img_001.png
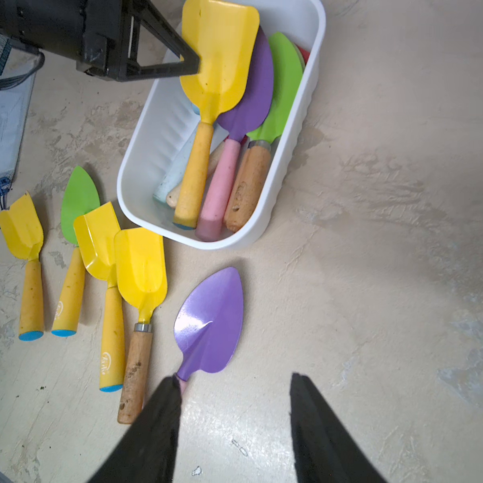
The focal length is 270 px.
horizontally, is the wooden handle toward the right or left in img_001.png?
Left

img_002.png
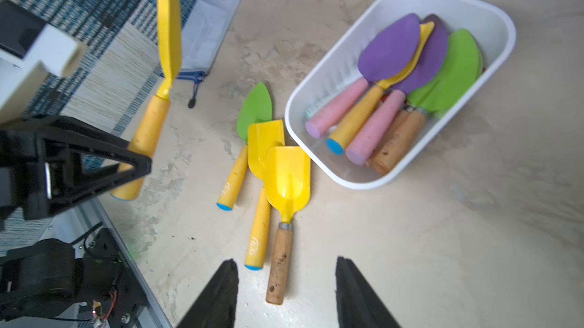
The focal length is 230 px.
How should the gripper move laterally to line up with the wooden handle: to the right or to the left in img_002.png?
Right

